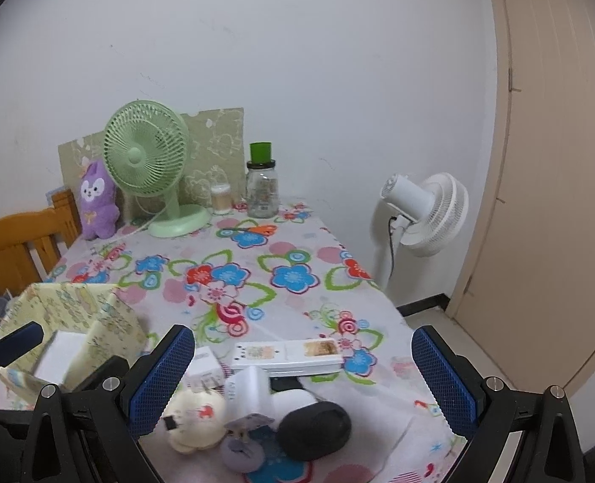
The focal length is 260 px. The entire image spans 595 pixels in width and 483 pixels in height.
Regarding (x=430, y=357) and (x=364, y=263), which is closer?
(x=430, y=357)

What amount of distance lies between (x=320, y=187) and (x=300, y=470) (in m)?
0.757

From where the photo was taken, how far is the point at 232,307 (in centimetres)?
36.6

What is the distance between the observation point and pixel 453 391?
65 millimetres

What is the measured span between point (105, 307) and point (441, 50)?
1172 millimetres

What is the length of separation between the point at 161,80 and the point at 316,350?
734 mm

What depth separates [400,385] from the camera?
244 mm

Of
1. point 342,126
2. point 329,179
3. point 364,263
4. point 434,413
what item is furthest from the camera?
point 364,263

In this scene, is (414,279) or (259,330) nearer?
(259,330)

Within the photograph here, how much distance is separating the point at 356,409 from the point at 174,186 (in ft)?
1.962

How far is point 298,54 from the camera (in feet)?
1.981

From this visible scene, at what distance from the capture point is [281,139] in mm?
716

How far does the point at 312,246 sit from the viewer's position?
53.1cm

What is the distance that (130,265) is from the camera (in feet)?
1.511

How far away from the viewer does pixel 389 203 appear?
0.754 metres

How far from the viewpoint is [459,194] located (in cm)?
64.3

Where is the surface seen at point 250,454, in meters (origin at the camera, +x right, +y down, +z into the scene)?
(-0.044, 0.190, 0.174)

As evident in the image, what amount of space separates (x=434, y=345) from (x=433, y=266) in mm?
1238

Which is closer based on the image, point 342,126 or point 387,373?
point 387,373

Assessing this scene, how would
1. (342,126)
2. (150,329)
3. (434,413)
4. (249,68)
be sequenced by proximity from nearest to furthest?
(434,413)
(150,329)
(249,68)
(342,126)

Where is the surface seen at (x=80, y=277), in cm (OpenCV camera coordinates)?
(-46.9, 7.1, 41.4)

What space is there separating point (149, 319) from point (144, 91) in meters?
0.600

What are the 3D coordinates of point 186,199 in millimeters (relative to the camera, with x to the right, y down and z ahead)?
(-327, -126, 718)
